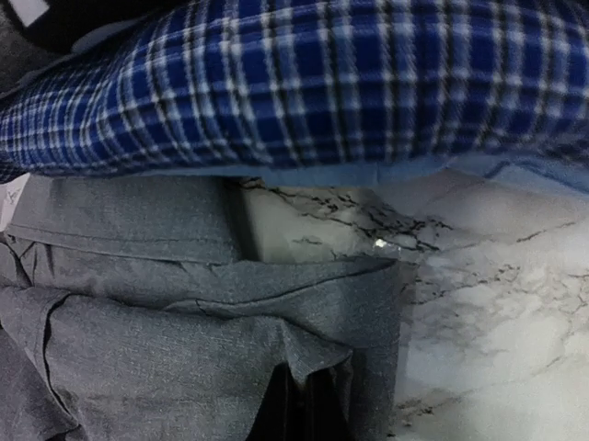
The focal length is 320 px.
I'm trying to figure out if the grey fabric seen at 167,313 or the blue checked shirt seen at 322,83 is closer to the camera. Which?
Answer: The blue checked shirt, I think.
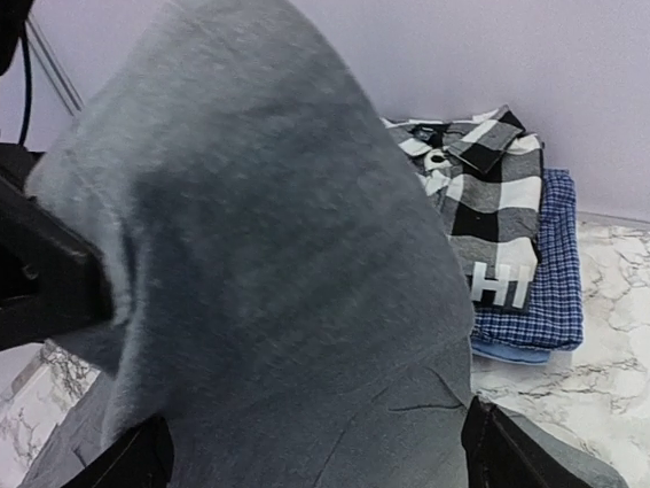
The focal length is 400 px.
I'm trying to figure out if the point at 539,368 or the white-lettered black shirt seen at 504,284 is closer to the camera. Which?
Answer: The white-lettered black shirt seen at 504,284, I think.
